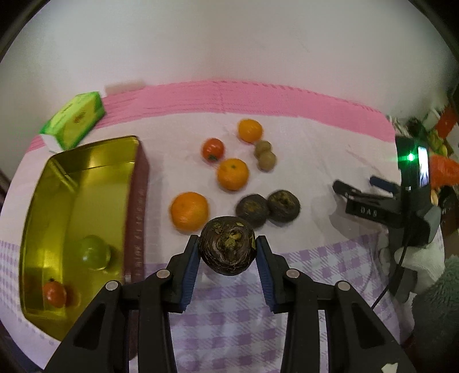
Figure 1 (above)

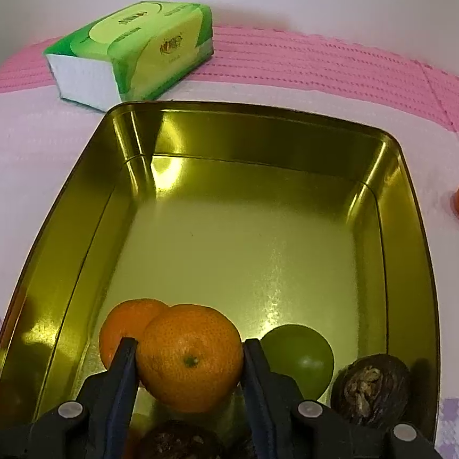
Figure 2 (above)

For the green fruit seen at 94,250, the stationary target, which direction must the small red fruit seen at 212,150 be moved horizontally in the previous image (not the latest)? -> Left.
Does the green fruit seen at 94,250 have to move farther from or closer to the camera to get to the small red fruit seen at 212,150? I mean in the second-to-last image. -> Farther.
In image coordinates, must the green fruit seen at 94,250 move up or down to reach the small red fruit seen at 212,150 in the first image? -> Up.
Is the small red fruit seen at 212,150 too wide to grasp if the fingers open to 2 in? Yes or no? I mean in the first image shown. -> No.
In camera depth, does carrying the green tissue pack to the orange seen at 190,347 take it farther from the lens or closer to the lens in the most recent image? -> Closer.
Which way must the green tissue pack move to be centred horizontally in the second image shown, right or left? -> Right.
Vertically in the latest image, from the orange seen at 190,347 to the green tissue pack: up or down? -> Up.
